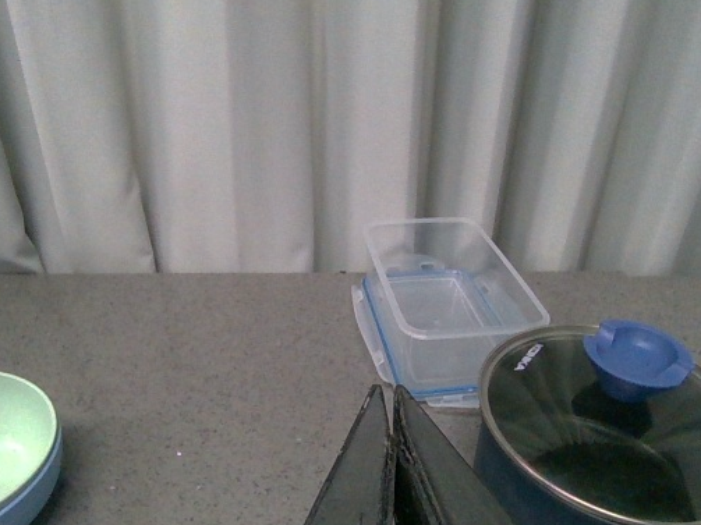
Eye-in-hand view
Which is the more faraway one, the point at (227, 280) or the point at (236, 11)?
The point at (227, 280)

Work out how far the point at (533, 467) is from the camera's viewpoint.
Approx. 31.5 cm

How much distance lies between the point at (420, 82) and the point at (533, 467), point to point?
Approx. 40.9 cm

Could you work out the distance between the point at (410, 447) and the point at (60, 268)?
Approx. 69.9 cm

Guess how far the point at (60, 268) is from the lens.
Approx. 67.5 cm

Guess how far the point at (410, 447) is from the lens.
Approx. 8.2 cm

